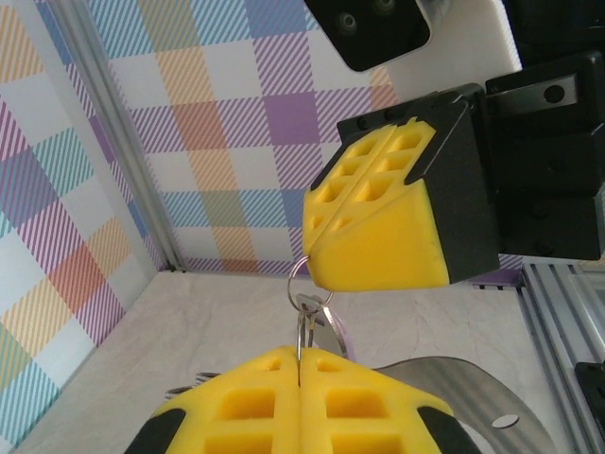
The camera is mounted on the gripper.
Input: What depth does the camera see the point at [197, 122] at?
Output: About 672 millimetres.
Input: Now find how far the point at [145, 337] is from the point at [197, 122].
Output: About 398 millimetres.
Input: Length of the straight line joining the point at [54, 243] and the point at [259, 26]?
Output: About 468 millimetres.
Input: Hey, which is nearer the camera, the point at [463, 263] or the point at [259, 26]?
Output: The point at [463, 263].
